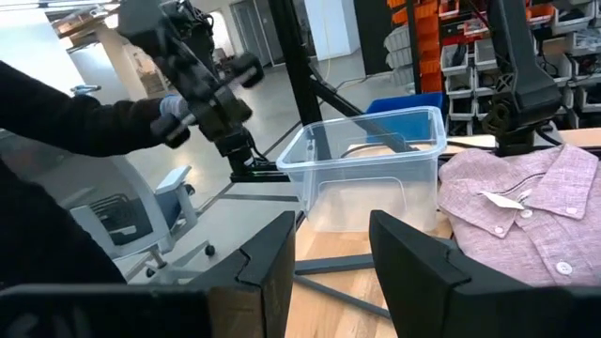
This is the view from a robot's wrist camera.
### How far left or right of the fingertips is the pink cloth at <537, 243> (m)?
0.256 m right

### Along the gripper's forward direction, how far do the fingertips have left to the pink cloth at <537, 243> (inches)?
7.7 in

